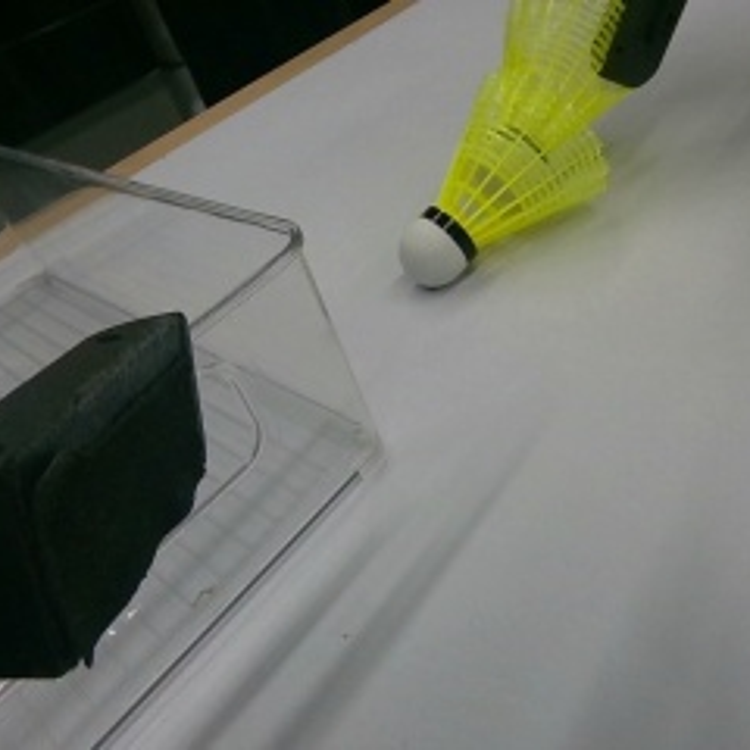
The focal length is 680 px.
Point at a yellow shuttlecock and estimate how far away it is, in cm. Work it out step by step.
Pixel: (529, 167)
Endpoints: (471, 118), (604, 180)
Size in the image = √((604 - 471)² + (180 - 118)²) = 147 px
Physical size ≈ 6.1 cm
Distance from the camera = focal length · physical size / size in the image = 680 · 6.1 / 147 = 28.2 cm
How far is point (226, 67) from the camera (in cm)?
180.7
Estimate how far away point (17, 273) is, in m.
0.36
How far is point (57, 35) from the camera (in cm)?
155.0
